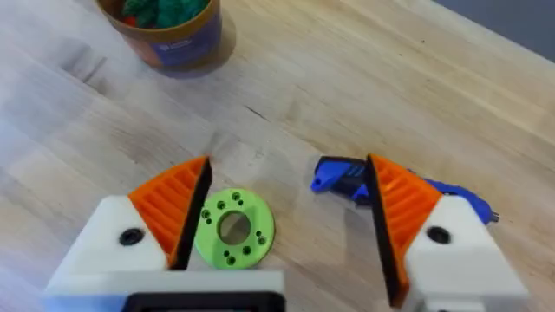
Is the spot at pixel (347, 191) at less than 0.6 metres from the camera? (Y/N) Y.
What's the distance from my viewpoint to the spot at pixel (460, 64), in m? 0.454 metres.
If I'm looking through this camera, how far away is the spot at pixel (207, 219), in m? 0.350 metres.
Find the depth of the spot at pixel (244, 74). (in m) 0.436 metres.
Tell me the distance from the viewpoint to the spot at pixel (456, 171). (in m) 0.398 metres.
